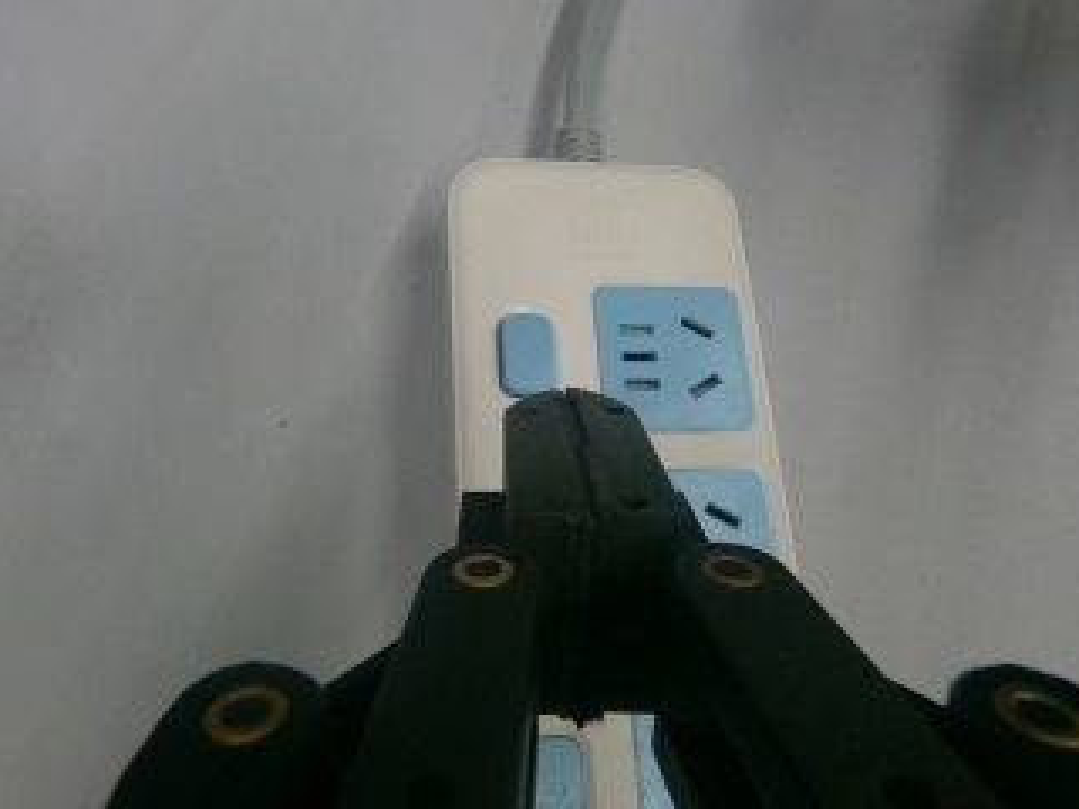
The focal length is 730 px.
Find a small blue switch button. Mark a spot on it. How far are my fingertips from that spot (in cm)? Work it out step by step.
Where the fingertips would meet: at (558, 453), depth ≈ 11.4 cm
Small blue switch button: at (524, 332), depth ≈ 15.9 cm
Forward = object depth − fingertip depth = 15.9 − 11.4 = 4.5 cm
Right of the fingertips ≈ -0.3 cm
Down from the fingertips ≈ -2.3 cm
Total distance = √(forward² + right² + down²) = √(4.5² + (-0.3)² + (-2.3)²) = 5.1 cm
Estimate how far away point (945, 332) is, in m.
0.209
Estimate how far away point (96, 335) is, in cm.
17.8
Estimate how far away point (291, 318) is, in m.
0.185
